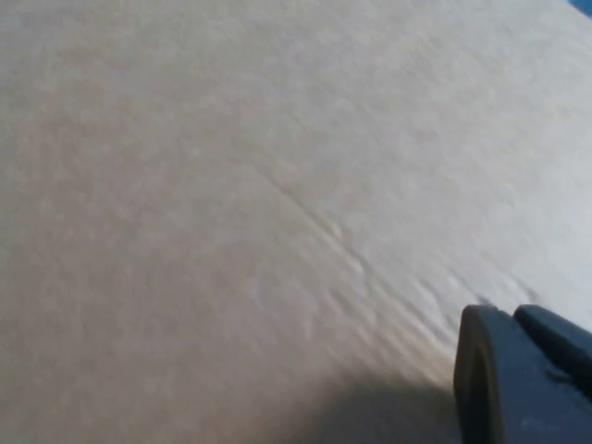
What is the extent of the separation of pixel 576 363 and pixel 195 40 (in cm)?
19.9

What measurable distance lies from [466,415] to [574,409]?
3.2cm

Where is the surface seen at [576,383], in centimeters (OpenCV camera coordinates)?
(4.3, 2.4, 8.8)

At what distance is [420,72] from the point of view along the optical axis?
0.827 ft

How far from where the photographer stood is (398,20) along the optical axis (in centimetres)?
27.3

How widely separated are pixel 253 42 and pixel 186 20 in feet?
0.10

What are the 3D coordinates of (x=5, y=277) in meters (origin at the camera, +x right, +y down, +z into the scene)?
(-0.087, 0.015, 0.168)

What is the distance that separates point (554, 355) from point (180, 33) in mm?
200

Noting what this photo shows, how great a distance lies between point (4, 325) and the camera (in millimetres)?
159

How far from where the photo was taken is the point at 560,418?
0.08 metres

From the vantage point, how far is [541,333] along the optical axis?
0.10 metres

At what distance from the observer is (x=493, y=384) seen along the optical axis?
0.09 metres

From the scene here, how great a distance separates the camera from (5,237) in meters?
0.18

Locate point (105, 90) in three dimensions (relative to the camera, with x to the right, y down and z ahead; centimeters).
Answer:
(-7.2, -5.1, 21.2)

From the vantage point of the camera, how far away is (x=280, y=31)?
0.825ft

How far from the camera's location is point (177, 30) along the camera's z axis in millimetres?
239

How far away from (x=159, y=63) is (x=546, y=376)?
0.19 meters
